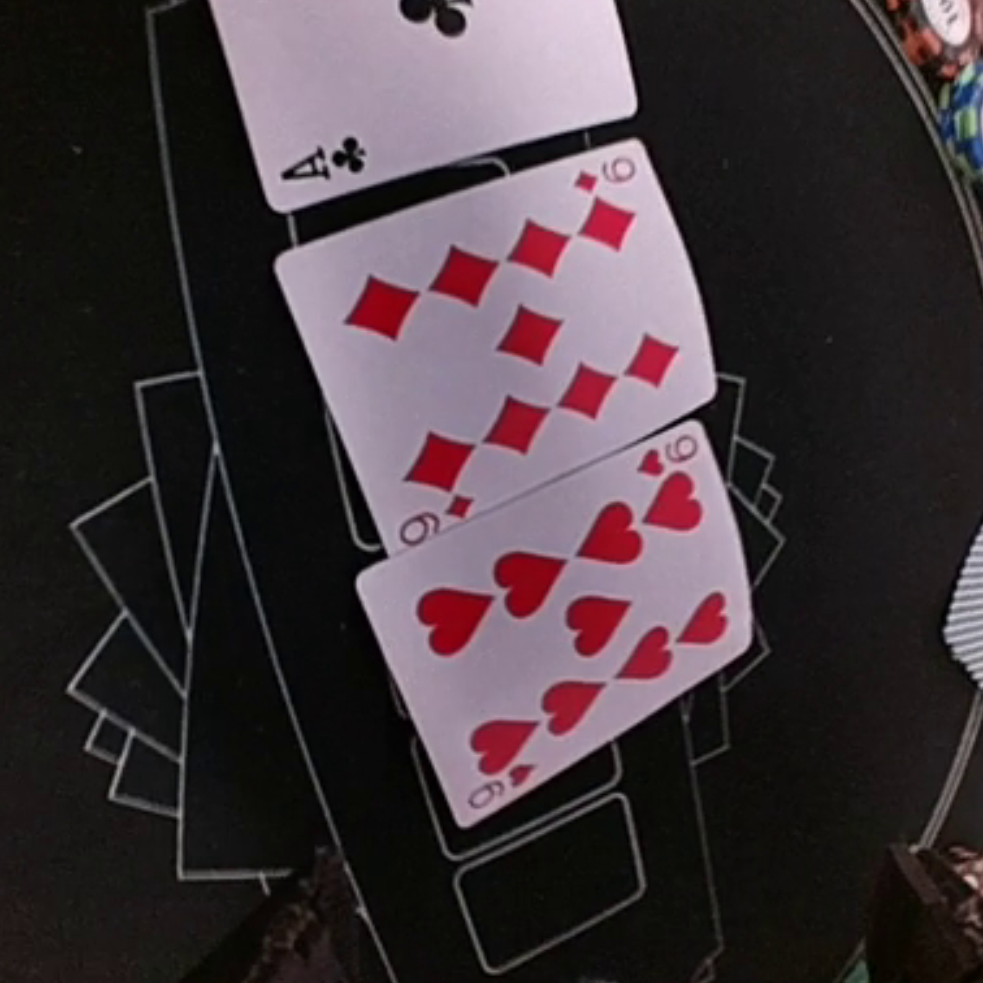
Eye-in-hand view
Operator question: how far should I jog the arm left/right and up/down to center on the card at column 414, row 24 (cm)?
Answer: left: 3.9 and up: 9.7
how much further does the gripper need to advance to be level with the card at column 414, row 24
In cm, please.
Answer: 11.0
